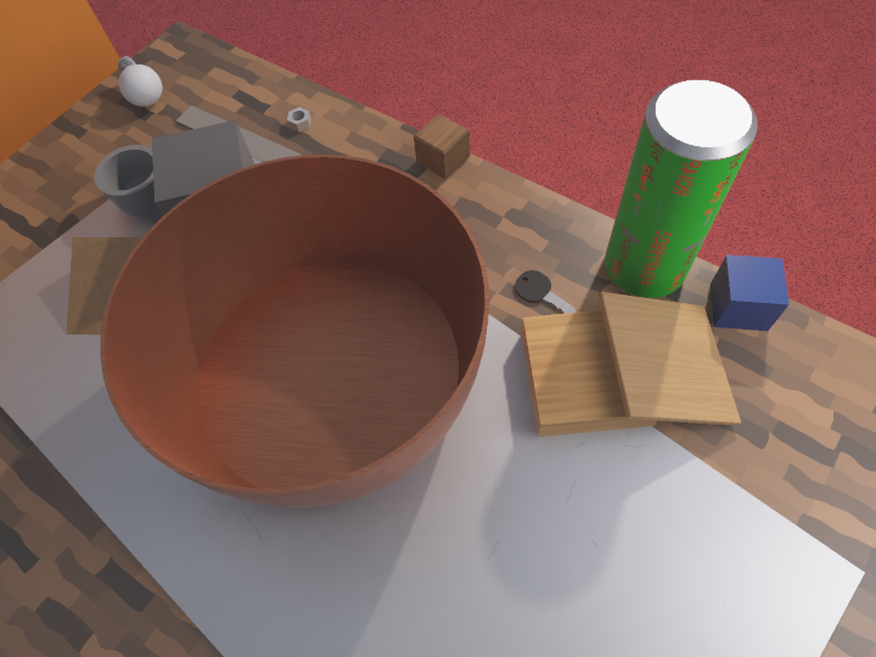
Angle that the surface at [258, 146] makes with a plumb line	90°
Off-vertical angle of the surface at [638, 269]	0°
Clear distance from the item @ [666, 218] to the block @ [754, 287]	1.6 centimeters
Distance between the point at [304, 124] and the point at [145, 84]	13.0 centimeters
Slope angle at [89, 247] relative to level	23°
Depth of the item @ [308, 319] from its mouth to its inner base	8.3 centimeters
